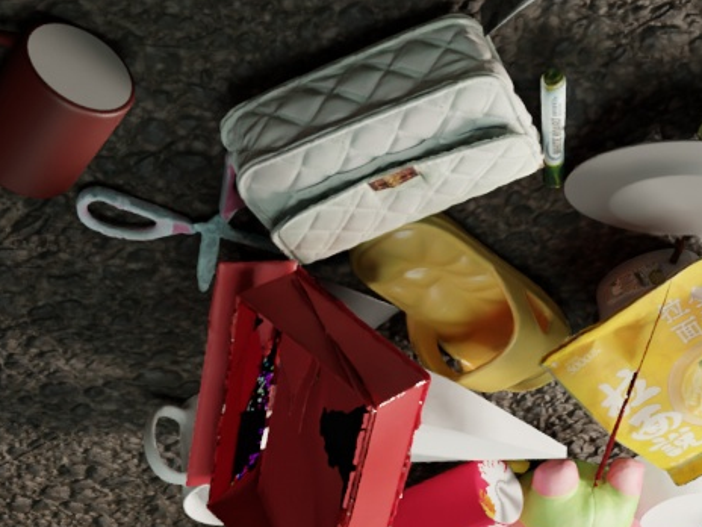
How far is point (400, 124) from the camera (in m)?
0.881
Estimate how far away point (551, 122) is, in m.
0.941
